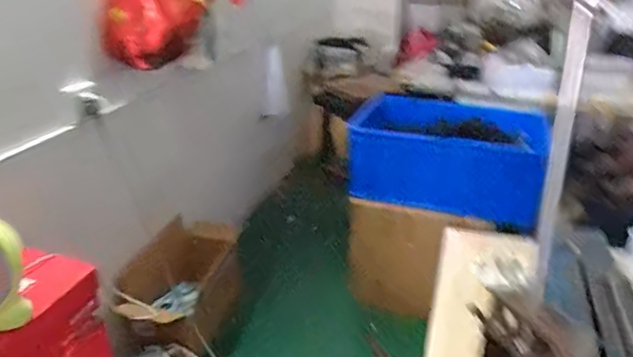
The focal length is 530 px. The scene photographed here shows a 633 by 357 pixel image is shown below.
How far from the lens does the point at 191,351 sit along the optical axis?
5.009 ft

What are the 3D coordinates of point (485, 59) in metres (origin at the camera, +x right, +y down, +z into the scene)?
(0.592, -0.415, 1.842)

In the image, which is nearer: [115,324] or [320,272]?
[115,324]

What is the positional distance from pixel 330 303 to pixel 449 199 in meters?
0.500

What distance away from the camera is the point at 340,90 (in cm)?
257.0

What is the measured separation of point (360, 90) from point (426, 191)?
1.110 meters

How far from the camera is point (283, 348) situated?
158.4 centimetres

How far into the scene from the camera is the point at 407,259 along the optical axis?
1.709m

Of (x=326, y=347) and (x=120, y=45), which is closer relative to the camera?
(x=120, y=45)

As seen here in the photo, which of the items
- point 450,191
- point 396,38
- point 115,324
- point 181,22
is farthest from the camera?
point 396,38

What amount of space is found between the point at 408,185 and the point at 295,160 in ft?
3.561

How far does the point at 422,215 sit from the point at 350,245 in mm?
260

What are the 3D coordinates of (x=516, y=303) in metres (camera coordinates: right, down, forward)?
(0.144, 0.090, 0.378)

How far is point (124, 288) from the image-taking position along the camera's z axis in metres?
1.609

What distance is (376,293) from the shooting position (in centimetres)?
176.0

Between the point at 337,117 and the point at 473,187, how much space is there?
3.394 ft

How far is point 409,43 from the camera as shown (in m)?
2.785

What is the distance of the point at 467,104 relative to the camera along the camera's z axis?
5.680ft

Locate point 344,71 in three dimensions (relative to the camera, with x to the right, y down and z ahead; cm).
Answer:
(14.1, -53.0, 261.7)

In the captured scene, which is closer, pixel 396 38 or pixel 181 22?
pixel 181 22

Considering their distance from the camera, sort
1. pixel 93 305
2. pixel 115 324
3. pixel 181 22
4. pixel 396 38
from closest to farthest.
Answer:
1. pixel 93 305
2. pixel 181 22
3. pixel 115 324
4. pixel 396 38

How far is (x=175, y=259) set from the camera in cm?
165.1

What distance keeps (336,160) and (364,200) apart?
87.2cm
